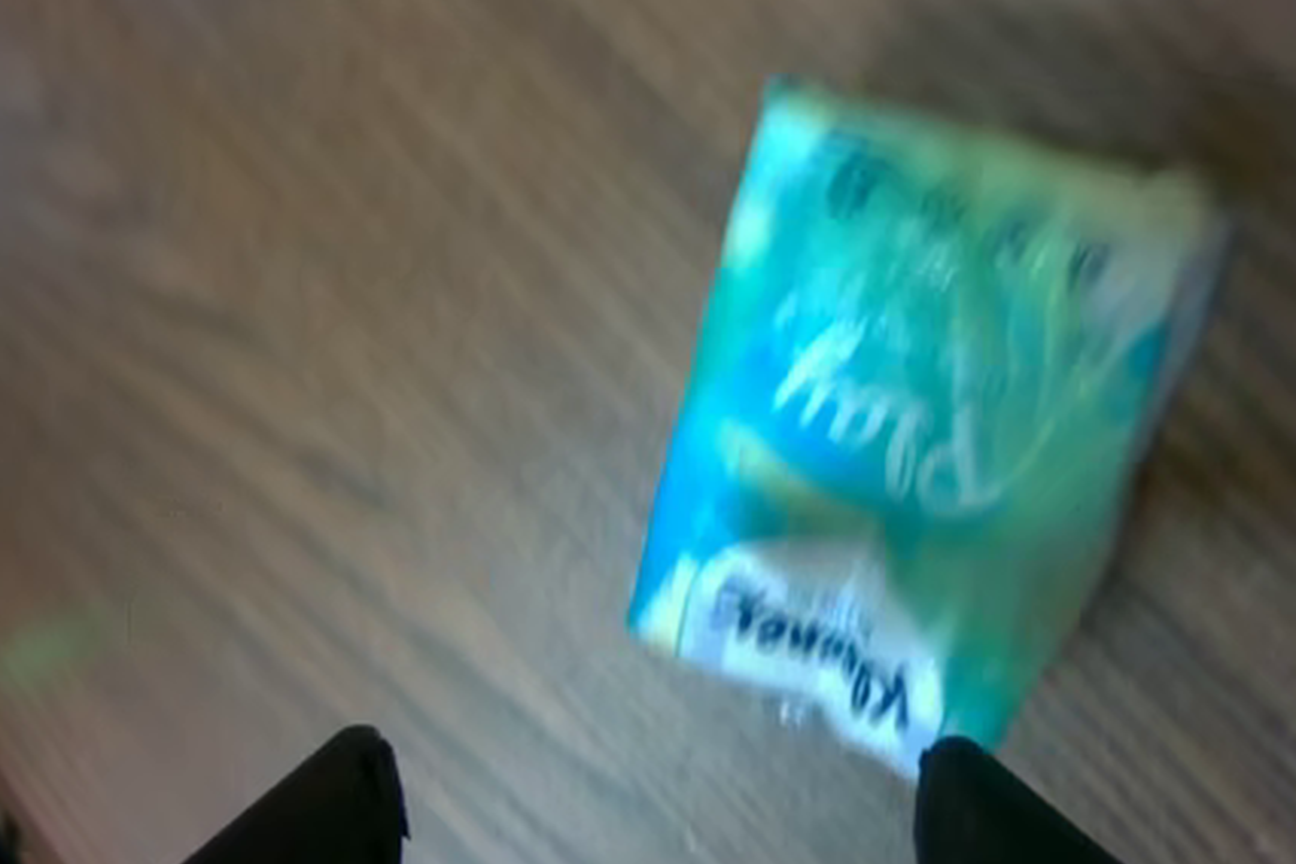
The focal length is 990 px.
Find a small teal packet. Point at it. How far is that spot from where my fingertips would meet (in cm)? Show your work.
Where the fingertips would meet: pixel (680, 784), depth ≈ 9.5 cm
Small teal packet: pixel (972, 272), depth ≈ 10.0 cm
Ahead = object depth - fingertip depth = 10.0 - 9.5 = 0.5 cm
Right of the fingertips ≈ 3.0 cm
Down from the fingertips ≈ -5.0 cm
Distance = √(ahead² + right² + down²) = √(0.5² + 3.0² + (-5.0)²) = 5.9 cm
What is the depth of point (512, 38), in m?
0.153
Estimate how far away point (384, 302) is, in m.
0.177
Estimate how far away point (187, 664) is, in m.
0.228
